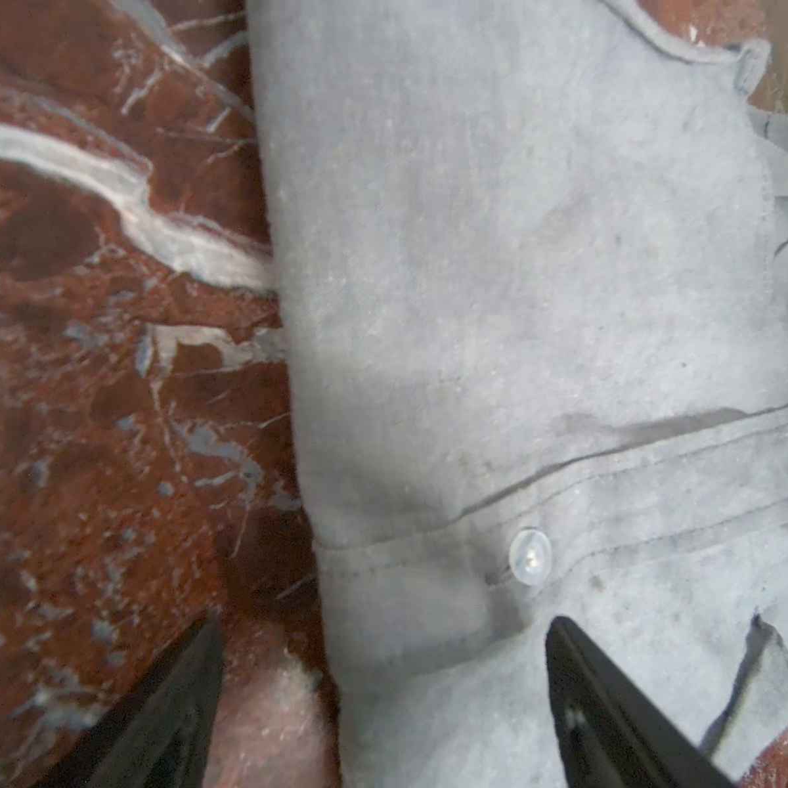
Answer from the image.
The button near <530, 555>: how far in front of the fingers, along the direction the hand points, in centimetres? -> about 1.5 cm
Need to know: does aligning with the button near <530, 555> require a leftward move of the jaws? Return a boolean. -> false
